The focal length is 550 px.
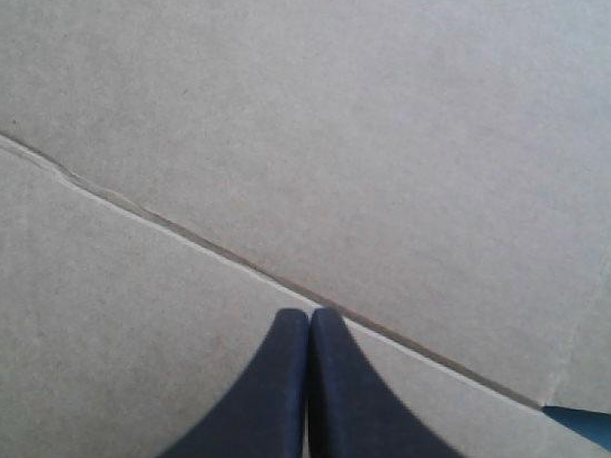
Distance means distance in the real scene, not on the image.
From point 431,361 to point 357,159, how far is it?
0.285ft

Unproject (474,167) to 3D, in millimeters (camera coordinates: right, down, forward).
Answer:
(72, -26, 236)

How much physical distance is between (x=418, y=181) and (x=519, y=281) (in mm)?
56

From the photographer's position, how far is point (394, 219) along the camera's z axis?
228mm

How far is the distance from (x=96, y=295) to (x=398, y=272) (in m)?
0.119

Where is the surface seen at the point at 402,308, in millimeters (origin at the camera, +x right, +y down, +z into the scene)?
(38, 31, 219)

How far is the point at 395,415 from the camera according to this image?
80 millimetres

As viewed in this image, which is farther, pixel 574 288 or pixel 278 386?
pixel 574 288

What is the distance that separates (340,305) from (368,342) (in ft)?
0.057

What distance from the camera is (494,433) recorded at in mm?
207

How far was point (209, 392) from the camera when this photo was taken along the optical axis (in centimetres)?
20.8

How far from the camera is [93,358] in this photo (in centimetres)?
21.1

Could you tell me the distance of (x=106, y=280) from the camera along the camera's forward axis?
0.221 m

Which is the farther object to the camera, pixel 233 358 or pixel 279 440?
pixel 233 358

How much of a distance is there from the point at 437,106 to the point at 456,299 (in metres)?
0.086

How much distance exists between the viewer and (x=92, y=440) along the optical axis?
0.665 ft

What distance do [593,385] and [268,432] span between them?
7.11 inches

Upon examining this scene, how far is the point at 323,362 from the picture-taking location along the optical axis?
9.5 cm

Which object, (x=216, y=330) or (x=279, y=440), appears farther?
(x=216, y=330)

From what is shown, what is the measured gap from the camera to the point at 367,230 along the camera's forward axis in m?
0.227

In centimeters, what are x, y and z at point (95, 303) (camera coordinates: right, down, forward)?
(-8.2, 2.9, 21.8)
